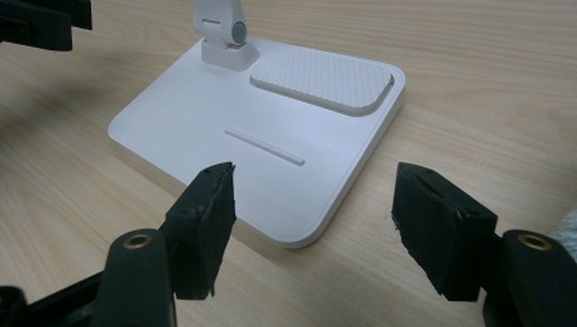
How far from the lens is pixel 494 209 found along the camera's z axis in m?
0.131

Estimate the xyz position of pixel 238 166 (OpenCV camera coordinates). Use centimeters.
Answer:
(-2.6, 0.2, 15.7)

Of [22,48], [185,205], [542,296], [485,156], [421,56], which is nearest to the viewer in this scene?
[542,296]

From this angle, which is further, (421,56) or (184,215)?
(421,56)

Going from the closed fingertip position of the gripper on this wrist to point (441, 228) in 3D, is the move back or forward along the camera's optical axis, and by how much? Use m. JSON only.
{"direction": "back", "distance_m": 0.041}

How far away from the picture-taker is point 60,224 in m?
0.177

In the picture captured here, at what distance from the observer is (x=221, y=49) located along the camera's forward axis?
0.204 meters

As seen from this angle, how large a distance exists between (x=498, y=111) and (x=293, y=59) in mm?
124

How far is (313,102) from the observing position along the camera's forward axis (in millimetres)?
170

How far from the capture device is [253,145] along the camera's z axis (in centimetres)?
16.3

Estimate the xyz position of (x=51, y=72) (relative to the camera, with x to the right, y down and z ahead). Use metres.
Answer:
(-0.245, -0.093, 0.303)

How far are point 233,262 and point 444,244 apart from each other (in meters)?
0.099

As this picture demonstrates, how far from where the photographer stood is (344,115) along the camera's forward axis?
16.0 centimetres

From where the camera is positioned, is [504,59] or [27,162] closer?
[504,59]

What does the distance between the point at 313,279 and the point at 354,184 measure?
52 mm

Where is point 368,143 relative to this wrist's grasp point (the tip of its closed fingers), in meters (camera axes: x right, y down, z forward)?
(0.031, -0.016, 0.035)

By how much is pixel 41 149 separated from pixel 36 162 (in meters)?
0.014

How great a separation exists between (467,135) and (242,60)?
145 millimetres

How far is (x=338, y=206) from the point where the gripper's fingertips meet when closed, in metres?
0.035

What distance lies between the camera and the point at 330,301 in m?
0.122

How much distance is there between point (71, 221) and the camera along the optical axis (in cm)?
17.7

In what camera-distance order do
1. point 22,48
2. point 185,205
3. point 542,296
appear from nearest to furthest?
point 542,296, point 185,205, point 22,48

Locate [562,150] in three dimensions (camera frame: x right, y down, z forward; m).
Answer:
(0.132, -0.006, 0.141)

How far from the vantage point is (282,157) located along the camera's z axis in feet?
0.504

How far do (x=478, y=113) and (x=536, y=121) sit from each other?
0.088ft

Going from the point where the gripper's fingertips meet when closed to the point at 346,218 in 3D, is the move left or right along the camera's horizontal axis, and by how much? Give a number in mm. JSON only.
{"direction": "right", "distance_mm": 19}

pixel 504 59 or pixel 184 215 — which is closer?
pixel 184 215
